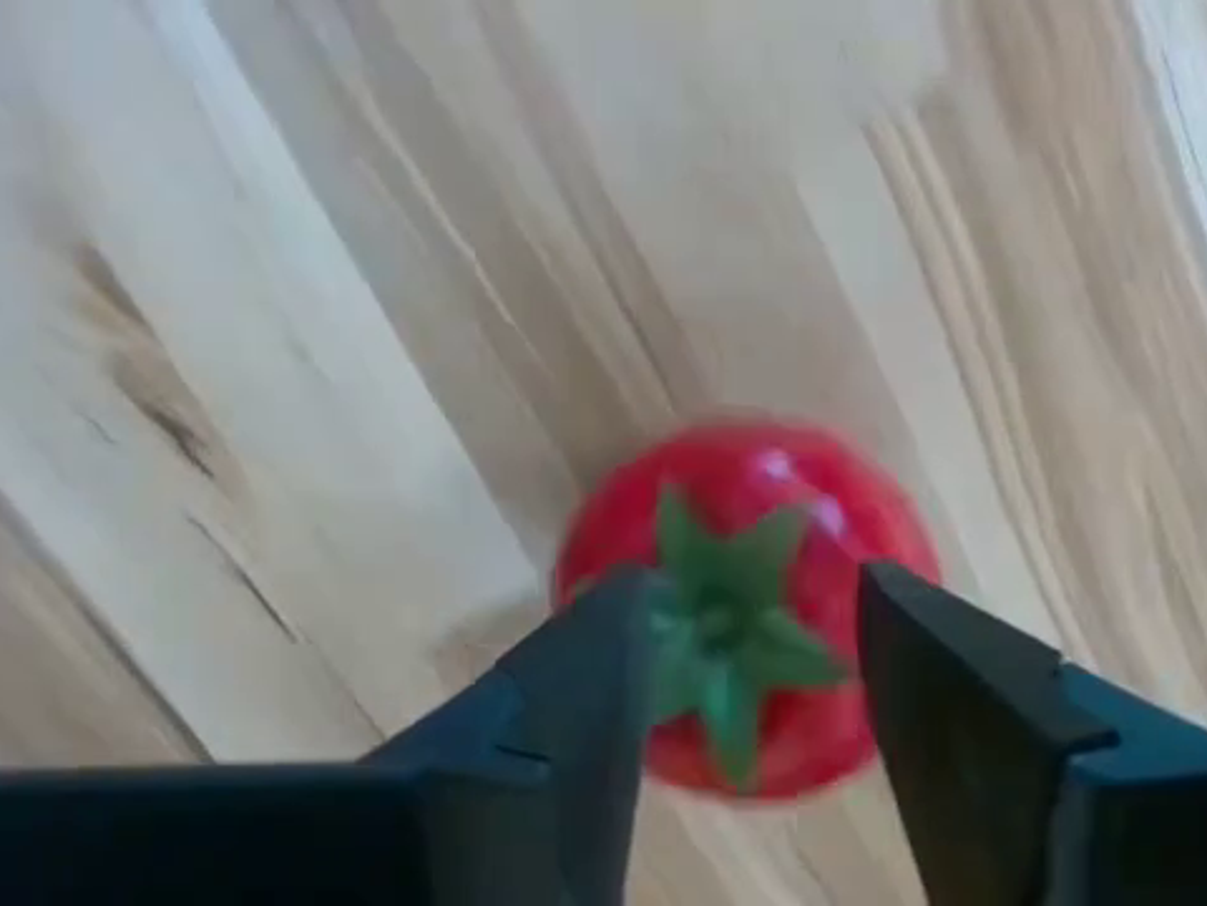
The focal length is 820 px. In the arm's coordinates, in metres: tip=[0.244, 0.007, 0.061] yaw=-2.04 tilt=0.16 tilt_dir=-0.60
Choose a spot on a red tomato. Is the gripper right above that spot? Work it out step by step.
Red tomato: at (740, 617)
Spot straight below the gripper: (761, 568)
Gap right in the image: about -0.003 m
Gap up in the image: about -0.007 m
Image right, in the arm's axes = (cos(yaw), sin(yaw)) = (cos(-2.04), sin(-2.04)) = (-0.452, -0.892)
Image up, in the arm's axes = (-sin(yaw), cos(yaw)) = (0.892, -0.452)
Move = gap right * image right + gap up * image up = -0.003 * (-0.452, -0.892) + (-0.007) * (0.892, -0.452) = (-0.005, 0.006) m
Goal = tip + move = (0.244, 0.007) + (-0.005, 0.006) = (0.239, 0.013) m
Distance to move = sqrt((-0.005)^2 + 0.006^2) = 0.008 m
Lined up (within 0.02 m)? 0.008 < 0.02, so yes
